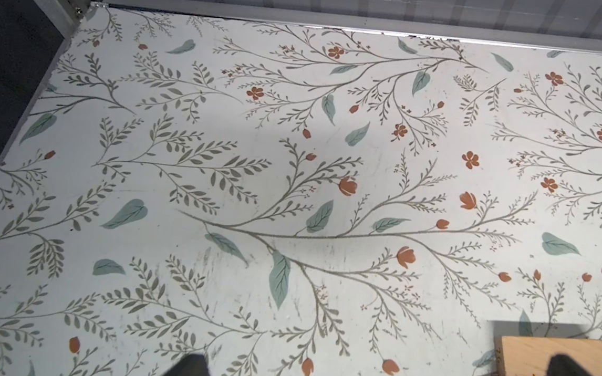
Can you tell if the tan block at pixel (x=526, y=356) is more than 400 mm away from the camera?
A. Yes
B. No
B. No
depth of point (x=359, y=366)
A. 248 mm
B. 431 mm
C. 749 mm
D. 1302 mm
A. 248 mm
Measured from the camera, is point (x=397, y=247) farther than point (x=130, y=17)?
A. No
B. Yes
A. No
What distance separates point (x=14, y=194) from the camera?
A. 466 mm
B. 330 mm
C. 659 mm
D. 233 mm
B. 330 mm
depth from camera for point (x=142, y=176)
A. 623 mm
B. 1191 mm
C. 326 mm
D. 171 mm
C. 326 mm
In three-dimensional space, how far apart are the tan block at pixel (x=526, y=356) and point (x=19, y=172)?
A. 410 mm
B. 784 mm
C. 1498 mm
A. 410 mm
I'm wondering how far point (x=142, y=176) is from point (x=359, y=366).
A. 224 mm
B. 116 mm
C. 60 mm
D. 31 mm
A. 224 mm
